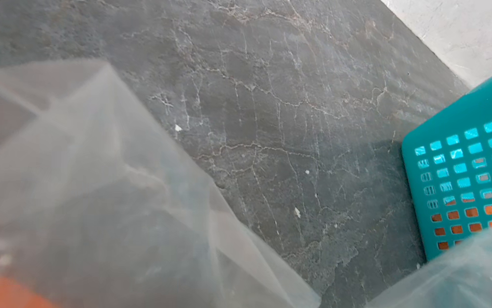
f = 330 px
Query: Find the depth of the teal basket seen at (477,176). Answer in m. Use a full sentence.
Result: The range from the camera to the teal basket seen at (477,176) is 0.233 m.
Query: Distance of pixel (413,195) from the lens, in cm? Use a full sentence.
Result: Pixel (413,195) lies at roughly 27.6 cm from the camera.
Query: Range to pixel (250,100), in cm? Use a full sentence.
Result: The camera sees pixel (250,100) at a depth of 17.7 cm.
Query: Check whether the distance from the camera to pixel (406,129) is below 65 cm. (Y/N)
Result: Y.
